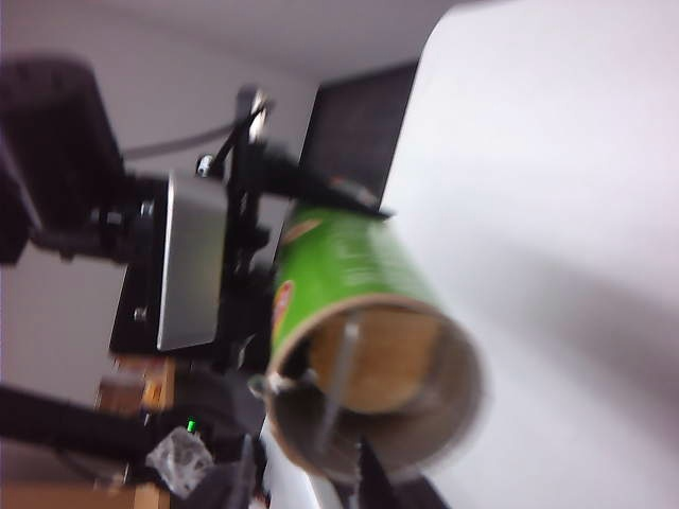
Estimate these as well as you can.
The tub at column 371, row 392 right of jaws?

yes

What should the robot do to move the tub at column 371, row 392 to where the chips at column 388, row 367 is? Give the distances along the camera's left/right, up/down and forward/back. A rough figure will do.

right 1 cm, up 1 cm, back 0 cm

